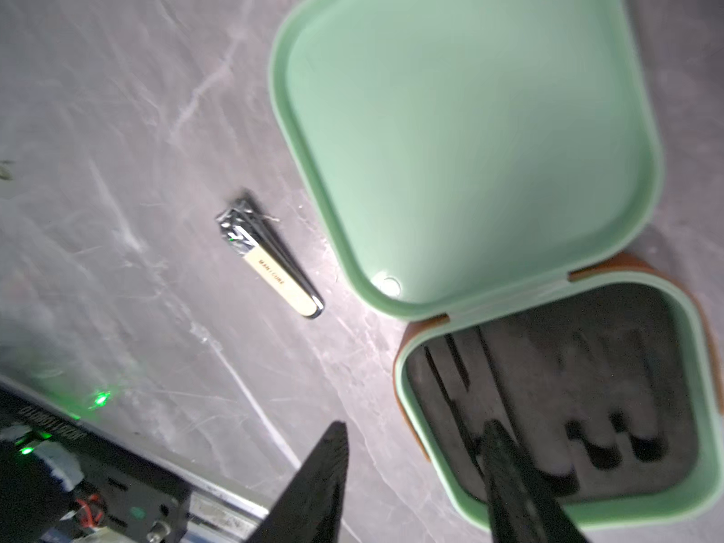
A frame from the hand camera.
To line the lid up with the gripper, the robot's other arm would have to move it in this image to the left.
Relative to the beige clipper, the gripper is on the right.
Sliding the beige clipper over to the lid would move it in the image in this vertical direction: up.
